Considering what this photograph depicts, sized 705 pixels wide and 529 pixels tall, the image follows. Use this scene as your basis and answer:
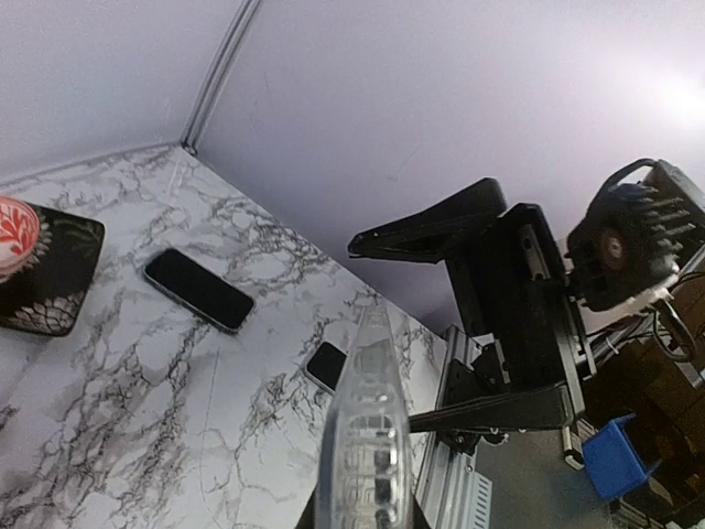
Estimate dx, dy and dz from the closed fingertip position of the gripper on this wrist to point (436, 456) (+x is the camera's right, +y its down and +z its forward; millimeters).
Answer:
(105, 200, 367)

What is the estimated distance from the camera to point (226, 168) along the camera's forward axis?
79.2 cm

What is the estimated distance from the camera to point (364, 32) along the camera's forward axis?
1.960ft

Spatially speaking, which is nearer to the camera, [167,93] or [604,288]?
[604,288]

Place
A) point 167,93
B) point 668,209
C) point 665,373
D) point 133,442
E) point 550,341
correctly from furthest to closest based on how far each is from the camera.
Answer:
point 665,373, point 167,93, point 133,442, point 550,341, point 668,209

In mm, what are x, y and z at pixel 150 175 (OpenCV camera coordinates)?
(-374, -172, 580)

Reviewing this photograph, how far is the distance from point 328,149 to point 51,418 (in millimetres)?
639

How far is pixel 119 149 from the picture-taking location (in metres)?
0.58

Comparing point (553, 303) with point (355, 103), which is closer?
point (553, 303)

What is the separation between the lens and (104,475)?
9.19 inches

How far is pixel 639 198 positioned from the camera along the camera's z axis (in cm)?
9.8

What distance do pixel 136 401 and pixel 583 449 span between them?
805 millimetres

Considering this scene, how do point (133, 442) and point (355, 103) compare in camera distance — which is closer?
point (133, 442)

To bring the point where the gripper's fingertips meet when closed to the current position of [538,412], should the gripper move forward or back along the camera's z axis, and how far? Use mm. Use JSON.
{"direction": "forward", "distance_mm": 52}

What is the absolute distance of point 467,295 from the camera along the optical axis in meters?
0.21

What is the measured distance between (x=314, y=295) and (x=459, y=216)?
42.7 centimetres

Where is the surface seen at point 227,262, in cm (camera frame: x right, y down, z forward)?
(-19.7, -1.4, 53.4)

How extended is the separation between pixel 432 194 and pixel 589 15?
0.46 metres

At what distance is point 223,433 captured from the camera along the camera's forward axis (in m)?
0.33

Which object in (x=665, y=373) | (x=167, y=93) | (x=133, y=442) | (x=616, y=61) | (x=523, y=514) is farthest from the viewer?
(x=665, y=373)

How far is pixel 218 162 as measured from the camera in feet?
2.60

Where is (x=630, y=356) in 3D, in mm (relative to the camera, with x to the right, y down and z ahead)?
(2040, 635, 2238)

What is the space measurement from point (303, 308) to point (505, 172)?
0.42 metres

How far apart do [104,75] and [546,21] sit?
2.469ft

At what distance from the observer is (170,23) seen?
493mm

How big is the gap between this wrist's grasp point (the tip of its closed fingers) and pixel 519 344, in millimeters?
123

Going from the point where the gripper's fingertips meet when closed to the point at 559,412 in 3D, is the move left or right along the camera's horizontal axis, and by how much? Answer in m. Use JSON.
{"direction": "right", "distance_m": 0.089}
